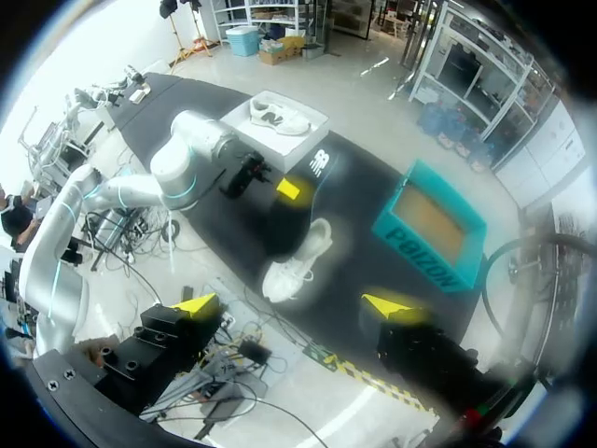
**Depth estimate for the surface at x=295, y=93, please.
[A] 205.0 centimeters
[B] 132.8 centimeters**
A

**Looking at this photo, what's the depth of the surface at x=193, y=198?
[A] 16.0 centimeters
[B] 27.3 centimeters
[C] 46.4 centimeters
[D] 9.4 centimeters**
C

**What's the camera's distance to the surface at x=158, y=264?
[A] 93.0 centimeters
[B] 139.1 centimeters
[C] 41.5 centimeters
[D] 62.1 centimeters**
B

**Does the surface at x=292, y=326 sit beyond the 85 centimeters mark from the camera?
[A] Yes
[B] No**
A

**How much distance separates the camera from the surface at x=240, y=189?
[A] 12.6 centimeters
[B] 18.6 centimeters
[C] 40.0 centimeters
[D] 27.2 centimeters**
C

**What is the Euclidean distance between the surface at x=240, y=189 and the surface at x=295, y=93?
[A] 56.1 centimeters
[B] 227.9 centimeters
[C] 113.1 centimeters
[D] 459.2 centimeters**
B

